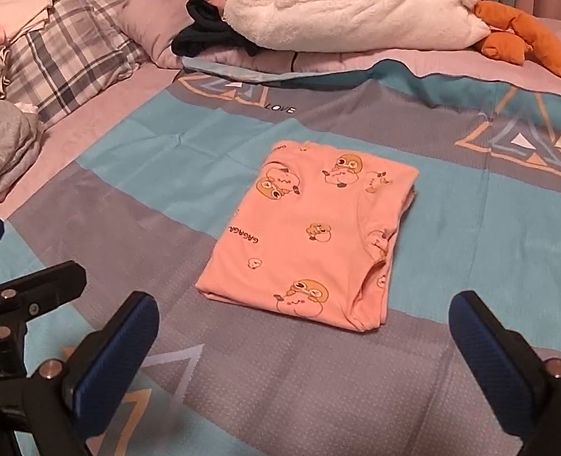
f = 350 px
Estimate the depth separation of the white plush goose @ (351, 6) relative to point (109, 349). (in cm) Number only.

42.9

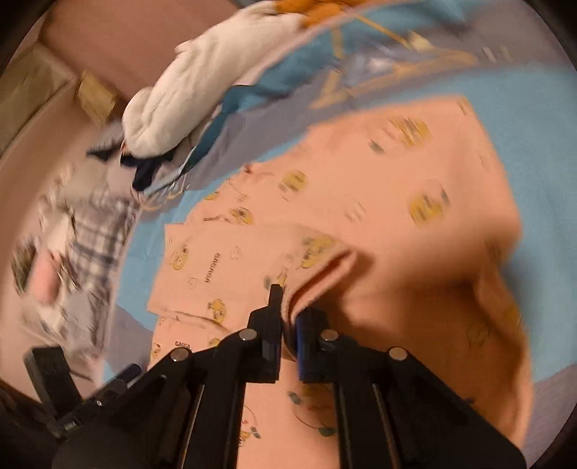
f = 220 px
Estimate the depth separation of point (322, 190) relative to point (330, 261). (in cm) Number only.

5.2

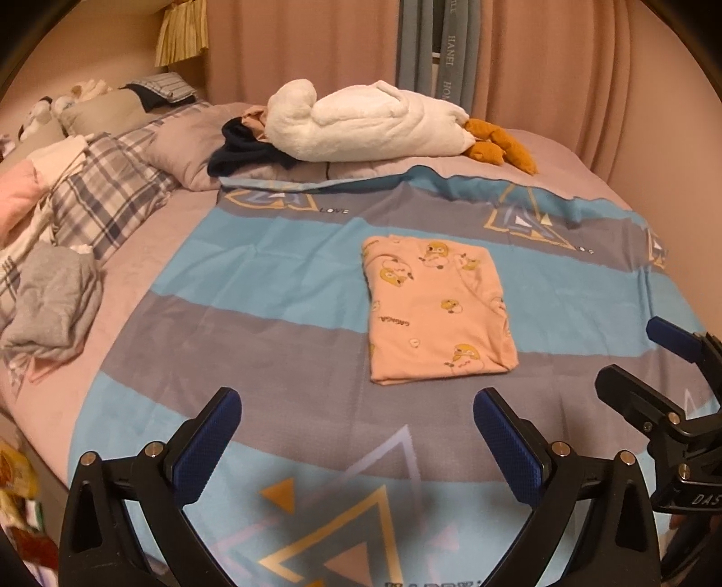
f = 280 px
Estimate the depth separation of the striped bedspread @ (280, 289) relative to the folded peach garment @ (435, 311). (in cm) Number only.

6.4

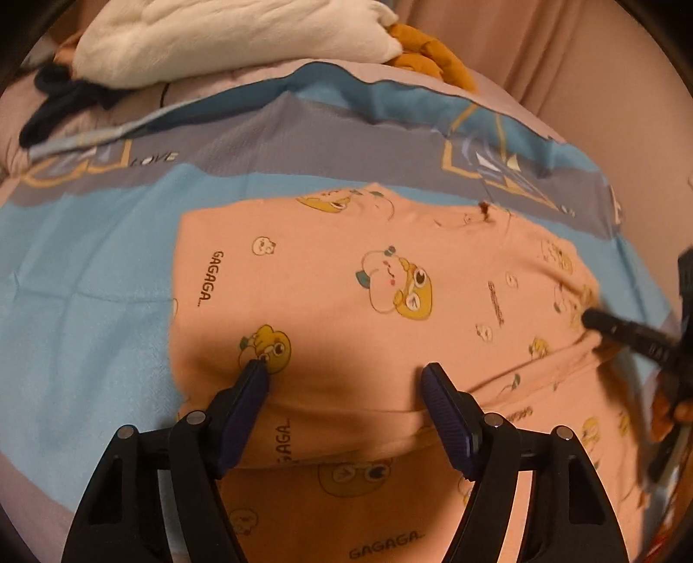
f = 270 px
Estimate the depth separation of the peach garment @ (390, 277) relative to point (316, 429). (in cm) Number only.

4.5

